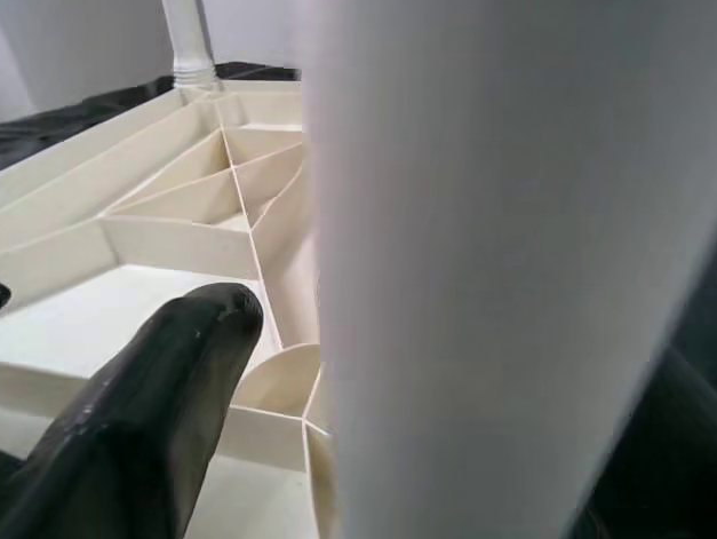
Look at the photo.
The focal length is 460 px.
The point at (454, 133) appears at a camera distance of 1.7in.
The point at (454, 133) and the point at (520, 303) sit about 0.8in from each other.
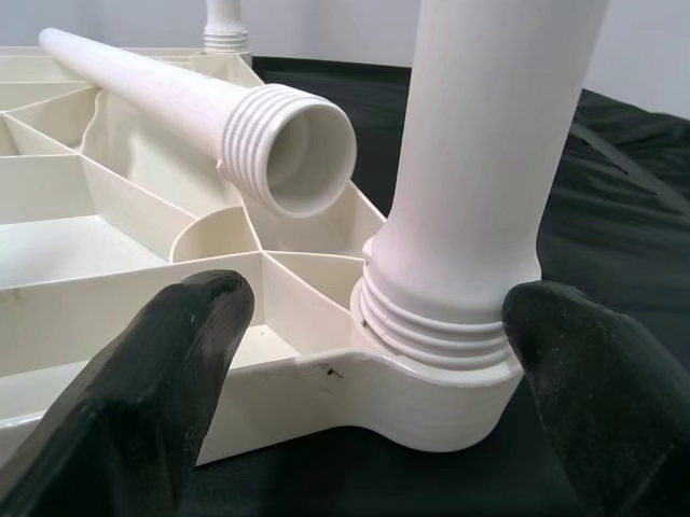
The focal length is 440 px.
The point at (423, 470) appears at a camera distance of 4.9in.
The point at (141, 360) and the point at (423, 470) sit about 3.8in from each other.
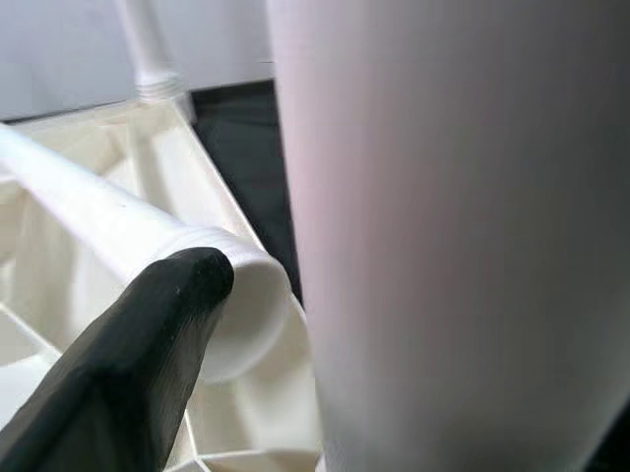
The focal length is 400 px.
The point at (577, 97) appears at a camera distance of 1.1in.
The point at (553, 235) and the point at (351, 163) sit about 0.7in from each other.
